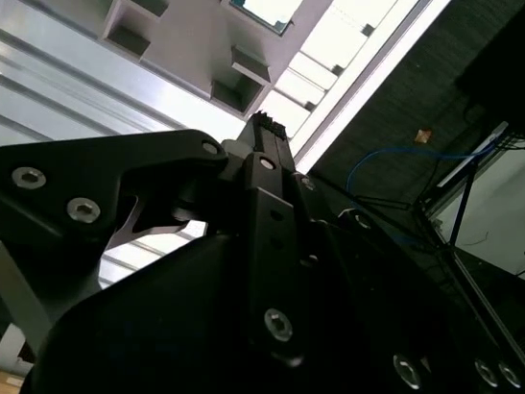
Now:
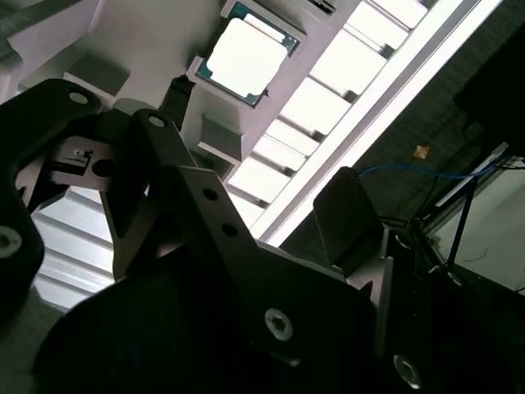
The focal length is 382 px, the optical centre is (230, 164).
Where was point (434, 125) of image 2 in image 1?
[435, 109]
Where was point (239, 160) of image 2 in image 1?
[269, 82]
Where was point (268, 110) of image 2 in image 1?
[293, 40]
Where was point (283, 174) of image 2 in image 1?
[304, 109]
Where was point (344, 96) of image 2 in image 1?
[361, 30]
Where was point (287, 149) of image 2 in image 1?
[308, 83]
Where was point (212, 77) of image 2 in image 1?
[244, 5]
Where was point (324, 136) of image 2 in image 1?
[342, 70]
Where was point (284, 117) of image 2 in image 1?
[305, 53]
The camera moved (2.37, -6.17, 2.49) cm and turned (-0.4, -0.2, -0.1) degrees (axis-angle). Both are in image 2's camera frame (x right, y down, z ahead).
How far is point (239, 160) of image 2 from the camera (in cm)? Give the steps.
In image 1: (269, 82)
Lens distortion: small
Corrected for the turn = (269, 82) rotated by (0.4, 0.2, 0.1) degrees = (271, 79)
Disparity in y = 79 - 160 = -81 px
Pixels from centre = 79 - 164 = -85 px
Depth = (focal length × move down - pixels from centre × move ahead) / disparity = (382 × (-6.17) - (-85) × 2.49) / (-81) = (-2356.94 - (-211.65)) / (-81) = -2145.29 / (-81) = 26.5 cm
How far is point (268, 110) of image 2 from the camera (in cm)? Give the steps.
In image 1: (293, 40)
Lens distortion: small
Corrected for the turn = (293, 40) rotated by (0.4, 0.2, 0.1) degrees = (295, 37)
Disparity in y = 37 - 110 = -73 px
Pixels from centre = 37 - 164 = -127 px
Depth = (focal length × move down - pixels from centre × move ahead) / disparity = (382 × (-6.17) - (-127) × 2.49) / (-73) = (-2356.94 - (-316.23)) / (-73) = -2040.71 / (-73) = 28.0 cm
